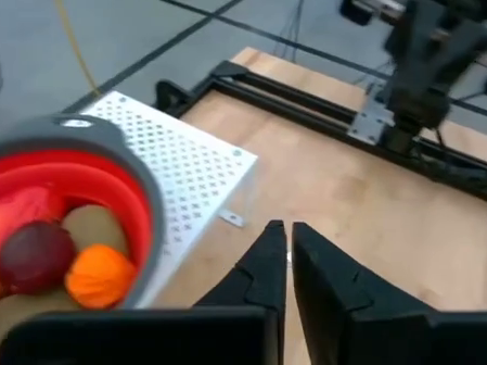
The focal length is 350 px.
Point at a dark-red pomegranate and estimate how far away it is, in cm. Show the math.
Position in the image: (37, 254)
Edges: (5, 242), (65, 274)
Size in the image = √((65 − 5)² + (274 − 242)²) = 68 px
Actual size ≈ 4.2 cm
Distance from the camera = focal length × actual size / size in the image = 350 × 4.2 / 68 = 21.6 cm
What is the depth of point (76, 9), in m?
2.770
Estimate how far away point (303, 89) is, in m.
0.736
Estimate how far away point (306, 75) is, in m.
0.771
